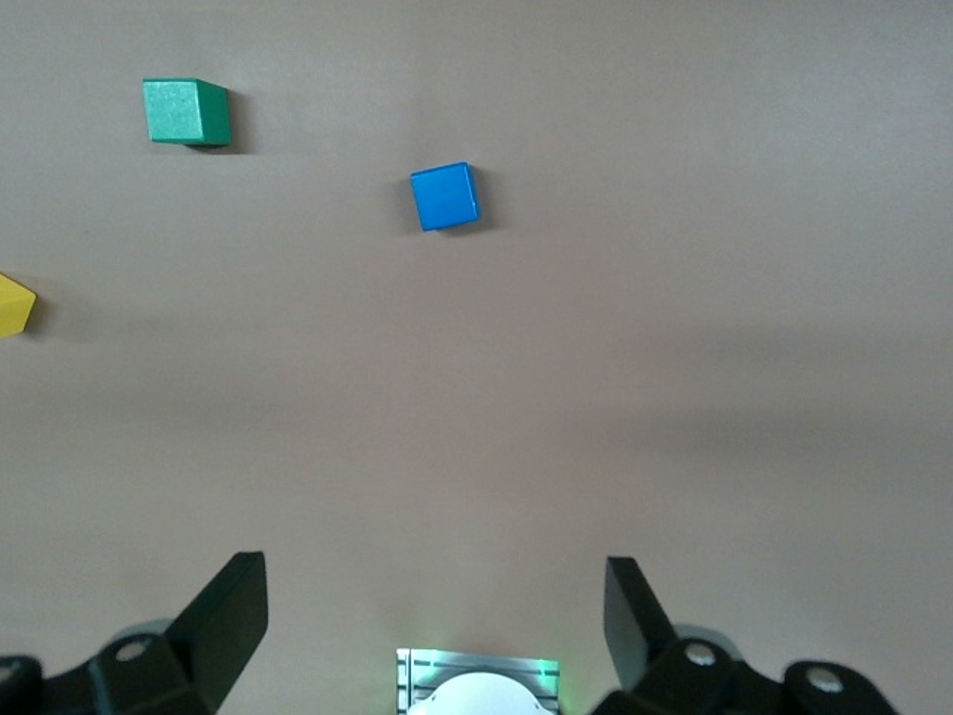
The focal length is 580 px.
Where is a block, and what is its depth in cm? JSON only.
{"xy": [186, 110], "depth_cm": 48.0}
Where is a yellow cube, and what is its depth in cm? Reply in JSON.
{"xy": [18, 301], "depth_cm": 56.8}
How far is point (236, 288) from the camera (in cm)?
57.4
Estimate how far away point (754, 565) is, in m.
0.629
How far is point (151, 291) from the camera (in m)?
0.581
